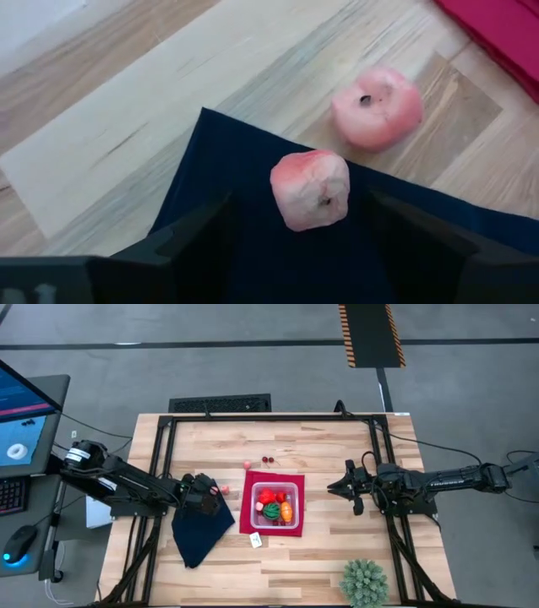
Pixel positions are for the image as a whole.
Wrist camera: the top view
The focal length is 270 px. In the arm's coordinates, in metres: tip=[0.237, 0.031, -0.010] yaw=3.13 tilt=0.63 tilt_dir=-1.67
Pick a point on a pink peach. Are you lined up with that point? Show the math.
Pink peach: pixel (310, 190)
Going straight down, the gripper lands at: (297, 202)
Error right in the image: about 0.002 m
Error up in the image: about 0.001 m
Image right, in the arm's axes = (cos(yaw), sin(yaw)) = (cos(3.13), sin(3.13)) = (-1.000, 0.012)
Image up, in the arm's axes = (-sin(yaw), cos(yaw)) = (-0.012, -1.000)
Move = error right * image right + error up * image up = 0.002 * (-1.000, 0.012) + 0.001 * (-0.012, -1.000) = (-0.002, -0.001) m
Target = tip + move = (0.237, 0.031) + (-0.002, -0.001) = (0.235, 0.030) m
Distance to move = sqrt((-0.002)^2 + (-0.001)^2) = 0.002 m
Lined up (within 0.02 m)? 0.002 < 0.02, so yes
